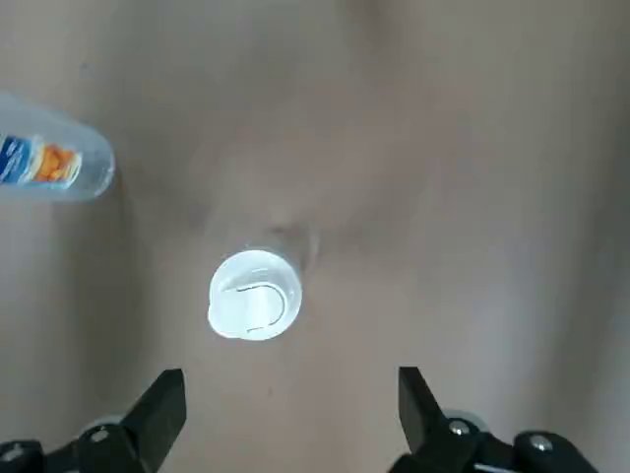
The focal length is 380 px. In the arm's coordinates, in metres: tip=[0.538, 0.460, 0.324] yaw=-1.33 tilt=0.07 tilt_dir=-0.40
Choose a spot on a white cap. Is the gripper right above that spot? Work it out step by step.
White cap: at (255, 296)
Spot straight below the gripper: (297, 319)
Gap right in the image ≈ -0.023 m
Gap up in the image ≈ 0.018 m
Image right, in the arm's axes = (cos(yaw), sin(yaw)) = (cos(-1.33), sin(-1.33)) = (0.238, -0.971)
Image up, in the arm's axes = (-sin(yaw), cos(yaw)) = (0.971, 0.238)
Move = gap right · image right + gap up · image up = -0.023 · (0.238, -0.971) + 0.018 · (0.971, 0.238) = (0.012, 0.027) m
Target = tip + move = (0.538, 0.460) + (0.012, 0.027) = (0.550, 0.487) m
Length of the move = √(0.012² + 0.027²) = 0.030 m
Lined up (within 0.02 m)? 0.030 ≥ 0.02, so no
